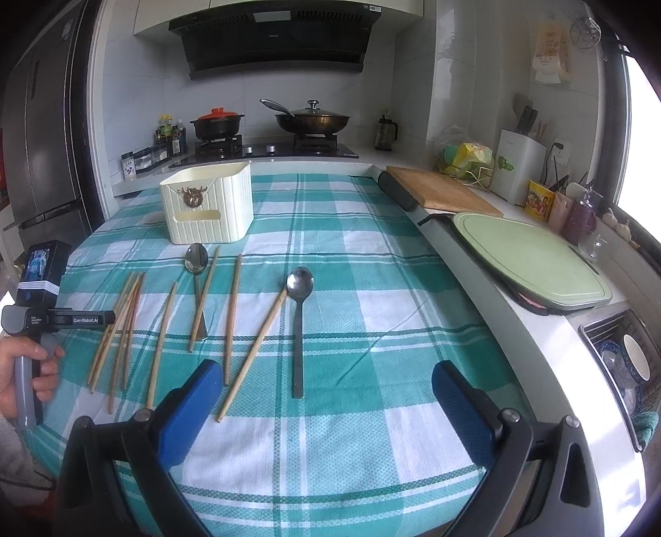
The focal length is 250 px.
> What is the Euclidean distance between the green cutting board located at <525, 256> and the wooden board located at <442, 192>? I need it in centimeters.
around 26.8 cm
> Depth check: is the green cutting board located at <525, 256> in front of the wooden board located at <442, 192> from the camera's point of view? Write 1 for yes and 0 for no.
1
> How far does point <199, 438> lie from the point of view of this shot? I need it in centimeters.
around 17.6 cm
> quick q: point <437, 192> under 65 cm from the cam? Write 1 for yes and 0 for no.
1
